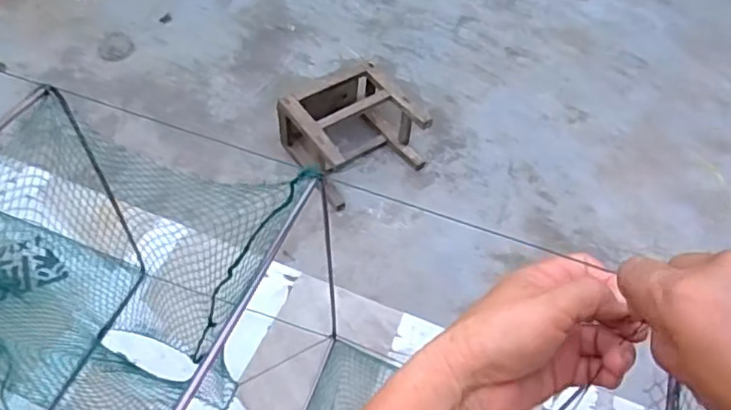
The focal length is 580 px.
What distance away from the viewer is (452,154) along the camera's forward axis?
1643 mm

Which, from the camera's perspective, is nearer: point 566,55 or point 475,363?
point 475,363

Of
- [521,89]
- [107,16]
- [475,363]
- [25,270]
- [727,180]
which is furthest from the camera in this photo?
[107,16]

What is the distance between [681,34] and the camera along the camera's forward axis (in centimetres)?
195.2

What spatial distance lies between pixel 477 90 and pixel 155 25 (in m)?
1.104

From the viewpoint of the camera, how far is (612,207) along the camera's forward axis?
1610 millimetres

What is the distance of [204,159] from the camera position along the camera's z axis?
1664mm

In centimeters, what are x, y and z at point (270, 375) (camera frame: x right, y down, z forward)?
(-9.1, 16.4, 56.4)

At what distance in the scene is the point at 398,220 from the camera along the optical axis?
151.3 cm

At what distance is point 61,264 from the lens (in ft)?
2.112

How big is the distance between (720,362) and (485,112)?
5.225ft

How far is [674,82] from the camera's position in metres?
1.825

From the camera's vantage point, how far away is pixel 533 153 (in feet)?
5.510

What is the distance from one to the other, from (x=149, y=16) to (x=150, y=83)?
0.335 m

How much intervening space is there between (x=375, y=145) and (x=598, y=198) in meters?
0.631

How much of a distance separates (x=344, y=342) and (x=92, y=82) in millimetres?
1544

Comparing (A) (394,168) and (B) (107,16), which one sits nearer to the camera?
(A) (394,168)

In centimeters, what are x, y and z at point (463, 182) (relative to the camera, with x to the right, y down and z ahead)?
(26.6, -6.2, 158.9)

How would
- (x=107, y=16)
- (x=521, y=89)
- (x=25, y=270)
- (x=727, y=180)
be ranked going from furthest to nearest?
(x=107, y=16)
(x=521, y=89)
(x=727, y=180)
(x=25, y=270)

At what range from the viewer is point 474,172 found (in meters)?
1.608

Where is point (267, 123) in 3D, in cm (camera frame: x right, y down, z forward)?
(-29.4, -24.6, 174.0)

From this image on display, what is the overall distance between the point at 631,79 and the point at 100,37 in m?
1.728

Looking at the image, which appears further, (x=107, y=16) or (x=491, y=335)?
(x=107, y=16)
